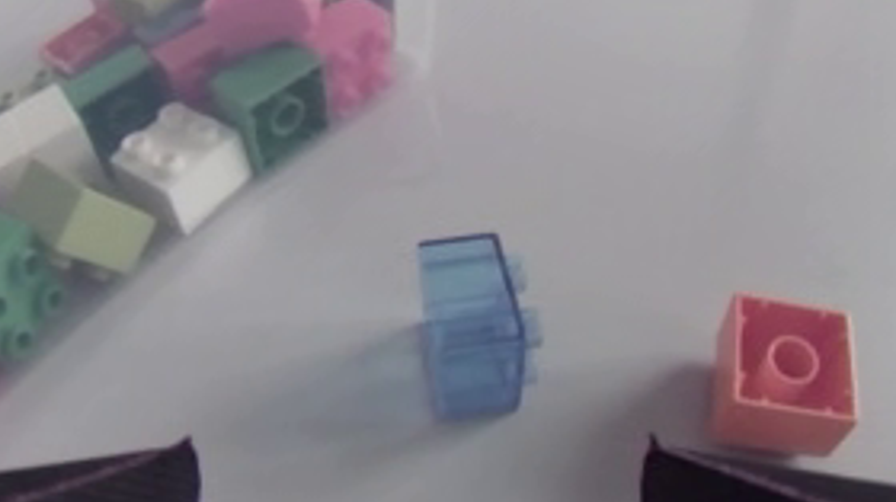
Reading this image like a line of Arabic text, which would you reach first, the green brick @ (267, 87) or the translucent blue brick @ (481, 330)?
The translucent blue brick
Suppose the robot picks up the translucent blue brick @ (481, 330), then the green brick @ (267, 87). Which way does its hand move between the picks, right or left?
Left
Scanning the photo from top to bottom, which of the translucent blue brick @ (481, 330) or the green brick @ (267, 87) would you reach last?
The translucent blue brick
